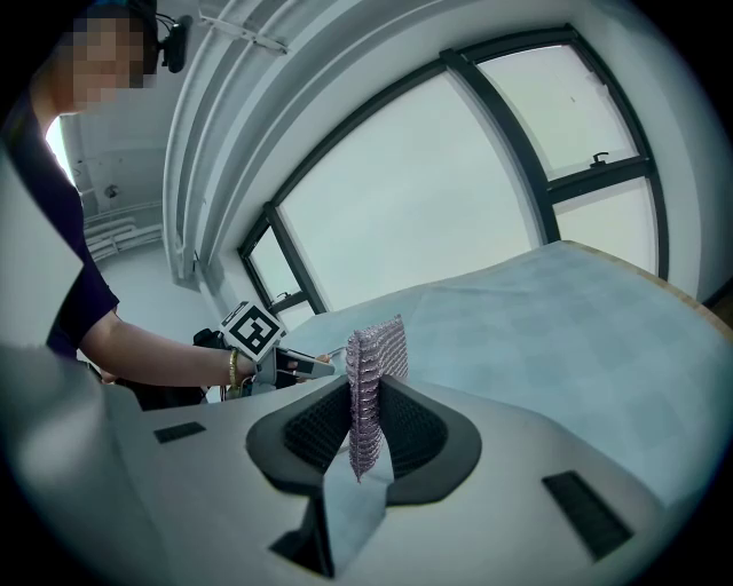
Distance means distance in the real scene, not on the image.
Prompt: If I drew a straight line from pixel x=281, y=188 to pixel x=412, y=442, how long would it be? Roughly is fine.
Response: 1.70m

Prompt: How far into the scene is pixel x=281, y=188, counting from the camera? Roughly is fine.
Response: 1.27m

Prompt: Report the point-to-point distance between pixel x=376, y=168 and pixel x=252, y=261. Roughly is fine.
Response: 1.87m

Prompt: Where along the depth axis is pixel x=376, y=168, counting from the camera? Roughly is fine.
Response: 0.93m

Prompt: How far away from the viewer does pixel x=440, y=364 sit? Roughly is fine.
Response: 0.25m

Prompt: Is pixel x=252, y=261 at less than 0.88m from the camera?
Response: no

